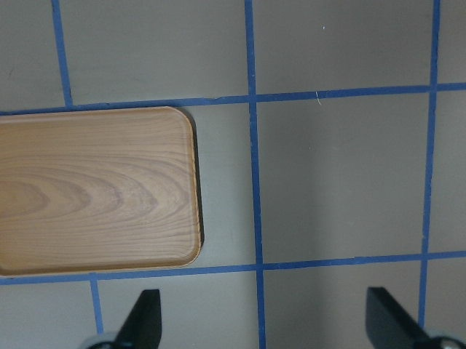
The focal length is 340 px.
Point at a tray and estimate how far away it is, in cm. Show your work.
Pixel: (95, 189)
Opposite edges: (93, 111), (102, 270)
Apparent size = √((102 - 93)² + (270 - 111)²) = 159 px
Real size ≈ 22.5 cm
Depth = focal length · real size / apparent size = 340 · 22.5 / 159 = 48.1 cm
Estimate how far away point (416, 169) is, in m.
0.467
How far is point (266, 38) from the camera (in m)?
0.432
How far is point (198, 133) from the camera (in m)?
0.453
